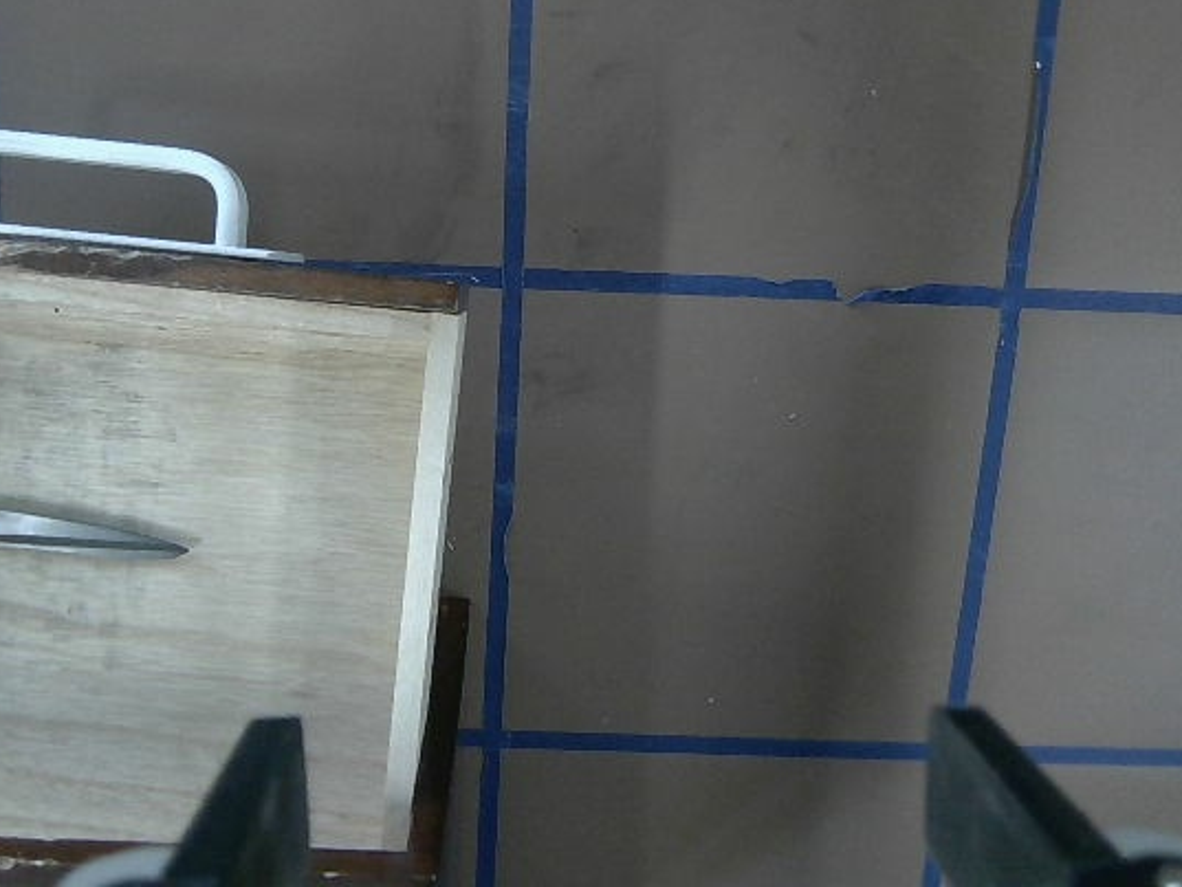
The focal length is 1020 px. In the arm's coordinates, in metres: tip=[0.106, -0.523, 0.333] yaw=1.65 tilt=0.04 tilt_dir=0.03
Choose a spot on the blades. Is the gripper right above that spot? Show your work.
Blades: pixel (45, 531)
Where the gripper would land: (561, 386)
Offset right in the image ≈ -0.190 m
Offset up in the image ≈ -0.030 m
Image right, in the arm's axes = (cos(yaw), sin(yaw)) = (cos(1.65), sin(1.65)) = (-0.079, 0.997)
Image up, in the arm's axes = (-sin(yaw), cos(yaw)) = (-0.997, -0.079)
Move = offset right · image right + offset up · image up = -0.190 · (-0.079, 0.997) + (-0.030) · (-0.997, -0.079) = (0.045, -0.187) m
Target = tip + move = (0.106, -0.523) + (0.045, -0.187) = (0.151, -0.710) m
Length of the move = √(0.045² + (-0.187)²) = 0.192 m
Lined up (within 0.02 m)? 0.192 ≥ 0.02, so no
